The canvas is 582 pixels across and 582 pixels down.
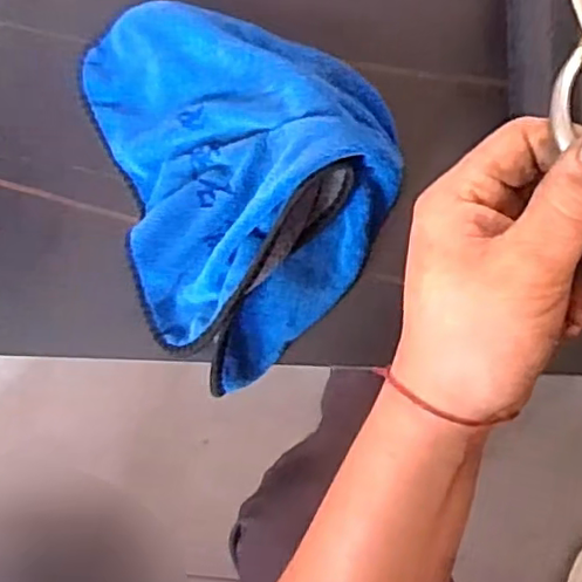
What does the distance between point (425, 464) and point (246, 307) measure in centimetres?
18.0

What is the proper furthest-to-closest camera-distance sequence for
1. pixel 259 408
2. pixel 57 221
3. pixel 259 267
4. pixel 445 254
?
1. pixel 259 408
2. pixel 57 221
3. pixel 259 267
4. pixel 445 254

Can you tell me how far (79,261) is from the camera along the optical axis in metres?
0.533

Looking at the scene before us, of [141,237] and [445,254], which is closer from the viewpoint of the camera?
[445,254]

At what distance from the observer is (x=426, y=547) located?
309 mm

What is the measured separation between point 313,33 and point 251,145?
32.6 centimetres

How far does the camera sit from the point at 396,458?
297 mm

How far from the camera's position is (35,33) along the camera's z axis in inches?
21.23

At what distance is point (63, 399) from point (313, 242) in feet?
2.305

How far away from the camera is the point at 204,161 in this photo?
46.1cm

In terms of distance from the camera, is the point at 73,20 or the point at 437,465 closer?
the point at 437,465

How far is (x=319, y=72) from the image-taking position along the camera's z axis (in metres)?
0.444

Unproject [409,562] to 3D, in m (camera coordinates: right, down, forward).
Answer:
(0.051, 0.118, 0.310)

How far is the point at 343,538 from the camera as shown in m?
0.318

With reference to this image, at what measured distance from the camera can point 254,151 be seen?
1.462ft

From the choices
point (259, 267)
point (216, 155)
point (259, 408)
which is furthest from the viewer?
point (259, 408)

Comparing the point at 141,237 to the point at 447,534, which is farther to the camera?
the point at 141,237

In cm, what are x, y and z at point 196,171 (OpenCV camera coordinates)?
(-6.3, -7.9, 46.3)

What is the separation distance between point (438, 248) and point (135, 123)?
11.24 inches

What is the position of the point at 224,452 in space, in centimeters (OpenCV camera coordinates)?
(-9.3, 22.4, 98.2)

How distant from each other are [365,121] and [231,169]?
90 mm

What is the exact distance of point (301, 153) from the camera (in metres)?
0.411

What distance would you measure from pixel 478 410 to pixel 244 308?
0.194 m
